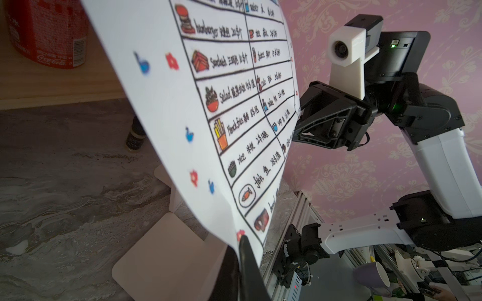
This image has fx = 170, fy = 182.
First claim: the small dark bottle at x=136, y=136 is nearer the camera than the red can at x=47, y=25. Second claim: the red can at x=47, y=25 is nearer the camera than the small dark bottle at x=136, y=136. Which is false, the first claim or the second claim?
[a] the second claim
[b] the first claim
b
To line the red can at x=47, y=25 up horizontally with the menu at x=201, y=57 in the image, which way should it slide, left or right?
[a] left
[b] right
b
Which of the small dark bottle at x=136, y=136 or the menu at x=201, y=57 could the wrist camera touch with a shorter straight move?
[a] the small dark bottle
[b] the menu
b
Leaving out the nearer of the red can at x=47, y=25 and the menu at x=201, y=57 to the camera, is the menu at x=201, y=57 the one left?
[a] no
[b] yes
a
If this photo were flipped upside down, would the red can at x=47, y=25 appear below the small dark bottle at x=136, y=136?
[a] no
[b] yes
b
